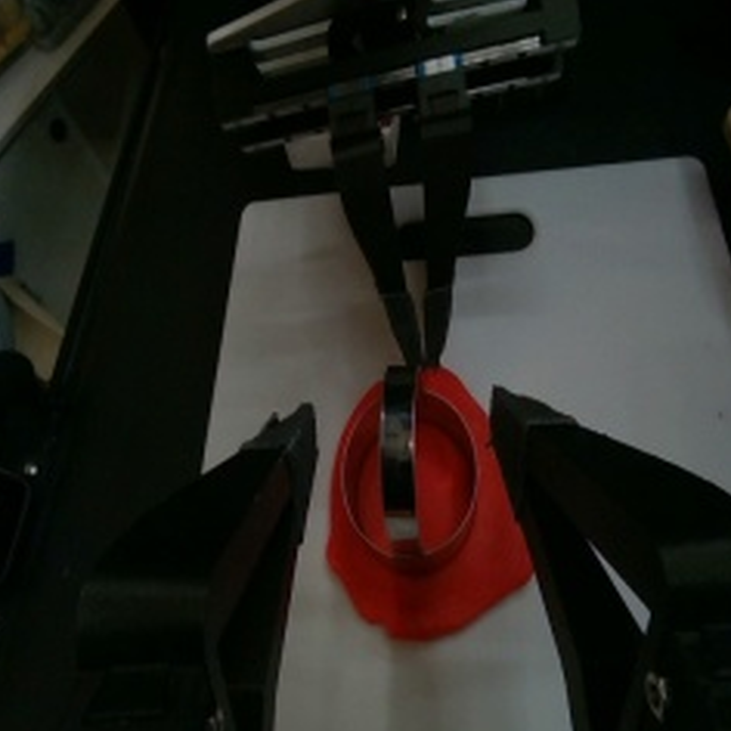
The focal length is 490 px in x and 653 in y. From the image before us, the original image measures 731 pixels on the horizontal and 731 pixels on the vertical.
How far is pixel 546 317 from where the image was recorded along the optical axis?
25.4 centimetres

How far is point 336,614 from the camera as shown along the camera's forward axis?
22.3cm

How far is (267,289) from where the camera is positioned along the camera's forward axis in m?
0.298

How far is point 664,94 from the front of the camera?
0.969 ft

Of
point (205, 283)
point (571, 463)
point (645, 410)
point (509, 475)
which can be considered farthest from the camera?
point (205, 283)

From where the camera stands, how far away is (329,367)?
0.886 ft

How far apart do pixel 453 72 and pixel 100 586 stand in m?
0.167

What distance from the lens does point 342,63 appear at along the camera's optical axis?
7.33 inches

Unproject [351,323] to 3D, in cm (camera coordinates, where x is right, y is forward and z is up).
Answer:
(-0.8, 27.8, 1.8)

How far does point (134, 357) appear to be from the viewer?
0.300 m

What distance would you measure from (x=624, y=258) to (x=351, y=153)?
6.38 inches

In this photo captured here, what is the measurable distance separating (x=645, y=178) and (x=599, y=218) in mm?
35

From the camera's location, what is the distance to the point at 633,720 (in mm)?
80

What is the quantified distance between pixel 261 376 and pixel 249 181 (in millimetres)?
118

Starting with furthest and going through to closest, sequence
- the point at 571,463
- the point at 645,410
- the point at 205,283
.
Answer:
the point at 205,283 → the point at 645,410 → the point at 571,463

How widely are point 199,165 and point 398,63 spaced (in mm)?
216

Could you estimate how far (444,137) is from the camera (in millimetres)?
184

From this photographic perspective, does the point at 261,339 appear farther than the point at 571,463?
Yes

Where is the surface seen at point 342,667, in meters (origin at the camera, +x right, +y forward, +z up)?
(-0.010, 0.214, -0.100)

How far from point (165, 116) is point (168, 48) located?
2.59 inches

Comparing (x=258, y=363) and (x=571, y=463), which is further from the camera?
(x=258, y=363)

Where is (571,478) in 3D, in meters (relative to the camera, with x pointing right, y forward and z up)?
(0.041, 0.096, -0.017)
